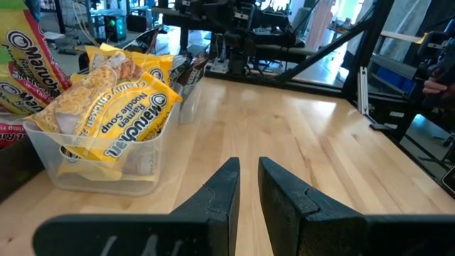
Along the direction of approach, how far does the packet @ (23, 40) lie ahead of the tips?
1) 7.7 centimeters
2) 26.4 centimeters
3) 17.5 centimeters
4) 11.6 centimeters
3
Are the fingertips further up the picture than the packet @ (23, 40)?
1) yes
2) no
2
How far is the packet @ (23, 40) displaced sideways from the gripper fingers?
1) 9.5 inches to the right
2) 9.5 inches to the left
2
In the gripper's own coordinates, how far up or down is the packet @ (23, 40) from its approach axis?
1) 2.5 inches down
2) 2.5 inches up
2
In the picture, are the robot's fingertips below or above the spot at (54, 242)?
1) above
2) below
1
